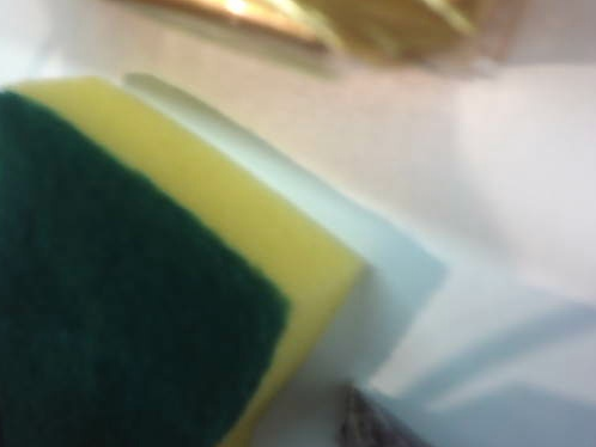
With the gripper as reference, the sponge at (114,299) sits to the left.
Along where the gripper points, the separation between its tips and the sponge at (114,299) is one centimetre.
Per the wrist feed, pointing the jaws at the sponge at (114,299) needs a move up.
